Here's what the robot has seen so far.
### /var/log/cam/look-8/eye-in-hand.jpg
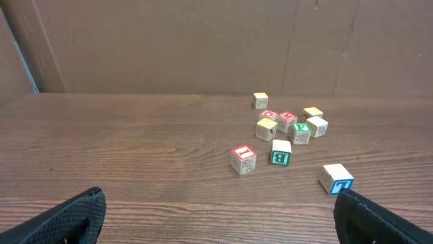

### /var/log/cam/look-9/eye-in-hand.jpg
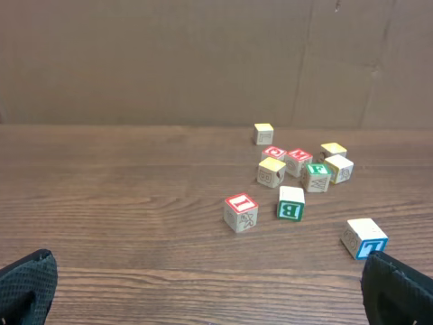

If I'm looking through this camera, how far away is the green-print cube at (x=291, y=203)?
35.6 centimeters
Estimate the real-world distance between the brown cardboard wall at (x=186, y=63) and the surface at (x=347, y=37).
30.1 centimeters
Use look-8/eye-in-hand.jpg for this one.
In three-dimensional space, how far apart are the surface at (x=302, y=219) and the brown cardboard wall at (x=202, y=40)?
45.9 centimeters
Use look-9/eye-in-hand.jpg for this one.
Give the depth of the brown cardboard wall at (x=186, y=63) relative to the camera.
56.7 centimeters
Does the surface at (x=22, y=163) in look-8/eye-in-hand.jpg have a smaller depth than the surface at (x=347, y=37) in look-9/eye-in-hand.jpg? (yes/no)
yes
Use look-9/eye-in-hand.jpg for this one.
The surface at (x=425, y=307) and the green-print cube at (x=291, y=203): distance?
29.4 centimeters
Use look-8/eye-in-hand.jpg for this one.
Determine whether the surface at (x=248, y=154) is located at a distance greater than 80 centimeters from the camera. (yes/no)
no
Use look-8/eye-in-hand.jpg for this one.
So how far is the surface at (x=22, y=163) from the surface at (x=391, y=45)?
83.1 centimeters
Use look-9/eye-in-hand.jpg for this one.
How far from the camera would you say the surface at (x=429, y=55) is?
56.1 centimeters
